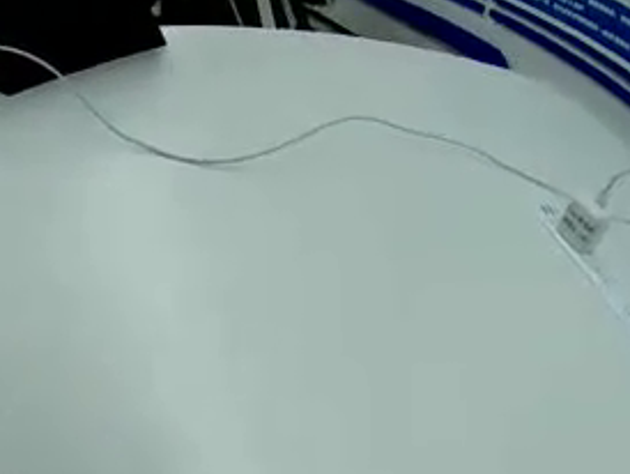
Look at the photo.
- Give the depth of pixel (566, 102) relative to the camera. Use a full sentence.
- Pixel (566, 102) appears at a camera distance of 884 mm.
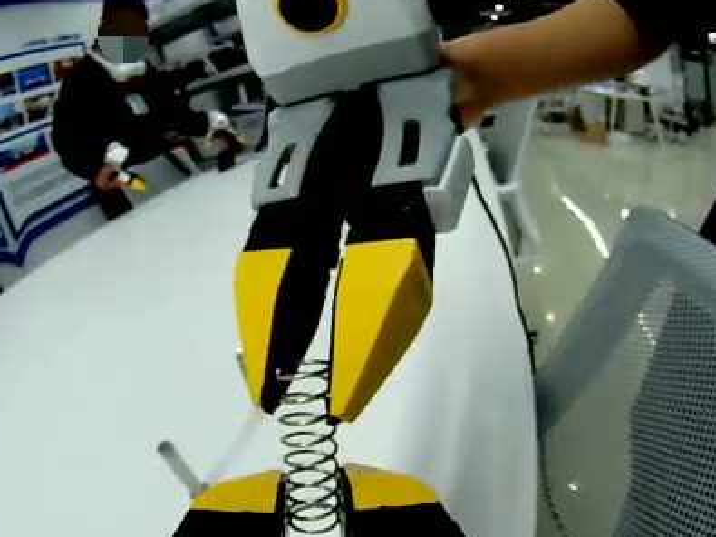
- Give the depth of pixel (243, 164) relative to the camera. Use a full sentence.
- Pixel (243, 164) appears at a camera distance of 1483 mm.
